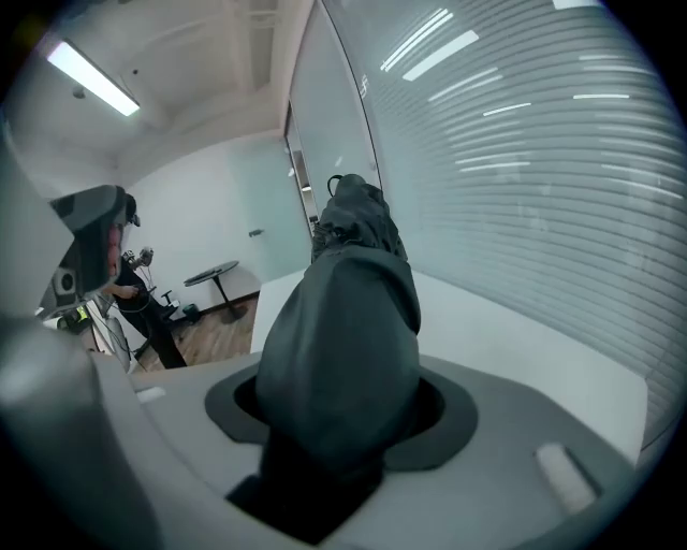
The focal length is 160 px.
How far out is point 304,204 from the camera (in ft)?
7.930

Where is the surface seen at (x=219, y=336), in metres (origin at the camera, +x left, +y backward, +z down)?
(1.656, -1.769, 0.863)

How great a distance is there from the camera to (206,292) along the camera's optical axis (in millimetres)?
2285

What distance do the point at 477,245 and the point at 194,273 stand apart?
332.1 cm

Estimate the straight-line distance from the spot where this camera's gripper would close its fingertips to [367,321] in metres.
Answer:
0.057

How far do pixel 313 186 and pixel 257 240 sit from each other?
4.768 feet

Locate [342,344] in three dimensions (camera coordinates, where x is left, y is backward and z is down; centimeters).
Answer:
(0.0, -6.1, 2.8)

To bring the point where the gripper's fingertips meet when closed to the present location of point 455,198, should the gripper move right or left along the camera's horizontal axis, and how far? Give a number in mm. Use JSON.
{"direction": "right", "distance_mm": 323}

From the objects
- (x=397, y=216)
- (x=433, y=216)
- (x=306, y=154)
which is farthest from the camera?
(x=306, y=154)

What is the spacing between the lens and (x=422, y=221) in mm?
526

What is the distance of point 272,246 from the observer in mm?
2479

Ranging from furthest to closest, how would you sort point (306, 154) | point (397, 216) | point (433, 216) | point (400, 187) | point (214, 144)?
point (214, 144) → point (306, 154) → point (397, 216) → point (400, 187) → point (433, 216)

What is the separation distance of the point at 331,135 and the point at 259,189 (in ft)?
6.063

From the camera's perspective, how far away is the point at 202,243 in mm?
2063

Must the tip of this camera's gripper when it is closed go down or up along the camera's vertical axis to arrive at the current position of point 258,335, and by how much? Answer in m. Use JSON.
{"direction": "down", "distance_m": 0.150}

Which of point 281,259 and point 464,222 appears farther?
point 281,259

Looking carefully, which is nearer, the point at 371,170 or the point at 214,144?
the point at 371,170

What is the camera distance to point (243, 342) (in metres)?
1.623

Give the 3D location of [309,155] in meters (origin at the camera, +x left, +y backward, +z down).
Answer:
(0.311, -1.278, -1.067)

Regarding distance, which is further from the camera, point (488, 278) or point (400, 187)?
point (400, 187)

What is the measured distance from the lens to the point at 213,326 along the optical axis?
2009mm

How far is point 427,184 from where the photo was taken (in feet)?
1.463

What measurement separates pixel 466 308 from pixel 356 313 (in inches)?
17.50

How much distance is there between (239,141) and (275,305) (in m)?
2.828

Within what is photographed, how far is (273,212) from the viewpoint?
233.9 cm

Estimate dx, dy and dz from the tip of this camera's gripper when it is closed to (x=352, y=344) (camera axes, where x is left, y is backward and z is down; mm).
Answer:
(-10, 46, -25)

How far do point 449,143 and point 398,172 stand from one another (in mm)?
223
